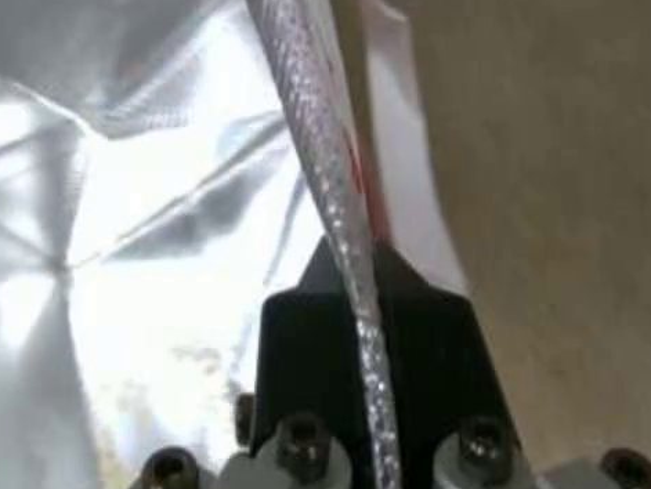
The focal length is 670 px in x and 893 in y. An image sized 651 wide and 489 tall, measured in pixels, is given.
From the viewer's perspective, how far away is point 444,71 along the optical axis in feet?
2.215

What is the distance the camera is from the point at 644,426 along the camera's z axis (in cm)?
55.7

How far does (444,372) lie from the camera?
108 mm

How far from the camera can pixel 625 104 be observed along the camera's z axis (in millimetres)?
663

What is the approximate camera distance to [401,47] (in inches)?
26.64

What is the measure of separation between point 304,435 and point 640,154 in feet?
2.073

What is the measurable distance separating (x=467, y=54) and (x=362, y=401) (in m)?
0.617

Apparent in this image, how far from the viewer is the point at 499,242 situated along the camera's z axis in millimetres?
612

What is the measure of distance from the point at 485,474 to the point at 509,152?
1.909ft

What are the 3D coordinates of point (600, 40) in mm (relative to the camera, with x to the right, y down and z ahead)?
(278, -155, 688)

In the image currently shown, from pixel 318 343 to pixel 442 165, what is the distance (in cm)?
54.8

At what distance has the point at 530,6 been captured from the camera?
2.302 feet

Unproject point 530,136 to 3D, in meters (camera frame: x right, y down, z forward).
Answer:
(0.195, -0.077, 0.649)

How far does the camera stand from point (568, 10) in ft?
2.297

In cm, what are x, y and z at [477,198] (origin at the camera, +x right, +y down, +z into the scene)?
(14.0, -3.2, 62.7)

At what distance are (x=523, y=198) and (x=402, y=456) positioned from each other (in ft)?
1.836

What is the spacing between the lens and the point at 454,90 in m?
0.668
